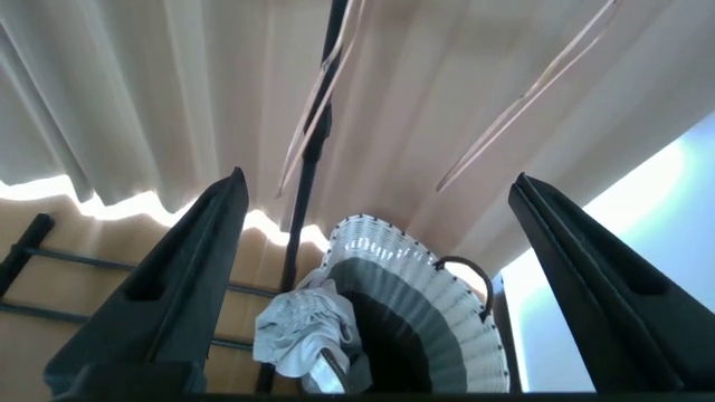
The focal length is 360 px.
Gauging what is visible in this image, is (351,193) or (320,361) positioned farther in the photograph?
(351,193)

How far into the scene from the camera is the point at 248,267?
1066mm

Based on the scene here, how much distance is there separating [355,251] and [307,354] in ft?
1.047

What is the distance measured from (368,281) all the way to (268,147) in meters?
0.433

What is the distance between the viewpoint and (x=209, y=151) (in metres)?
0.961

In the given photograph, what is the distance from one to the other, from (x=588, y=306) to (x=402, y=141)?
0.834m

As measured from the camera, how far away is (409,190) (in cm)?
109.6

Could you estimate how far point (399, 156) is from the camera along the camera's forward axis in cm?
98.2

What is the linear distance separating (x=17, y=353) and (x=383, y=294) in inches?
34.55

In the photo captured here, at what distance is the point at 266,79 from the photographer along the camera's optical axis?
0.763 metres

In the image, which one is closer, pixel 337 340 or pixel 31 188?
pixel 337 340

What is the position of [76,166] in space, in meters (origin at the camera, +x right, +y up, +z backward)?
(-0.770, 0.099, -1.001)

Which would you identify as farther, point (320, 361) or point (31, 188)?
point (31, 188)

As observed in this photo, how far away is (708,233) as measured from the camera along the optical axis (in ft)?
2.198

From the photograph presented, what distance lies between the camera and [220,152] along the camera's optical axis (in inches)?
37.76

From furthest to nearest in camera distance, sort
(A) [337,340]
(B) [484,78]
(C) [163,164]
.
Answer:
(C) [163,164] > (B) [484,78] > (A) [337,340]

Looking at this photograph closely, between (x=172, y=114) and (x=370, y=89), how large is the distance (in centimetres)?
45.6

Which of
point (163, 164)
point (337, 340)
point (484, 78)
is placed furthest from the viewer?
point (163, 164)

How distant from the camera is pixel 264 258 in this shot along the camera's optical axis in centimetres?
109.0

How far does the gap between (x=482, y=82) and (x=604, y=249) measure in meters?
0.734

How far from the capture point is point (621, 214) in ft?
2.763

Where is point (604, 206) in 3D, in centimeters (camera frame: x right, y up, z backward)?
(62.4, -0.8, -89.2)

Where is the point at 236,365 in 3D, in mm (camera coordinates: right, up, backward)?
(-299, -416, -922)
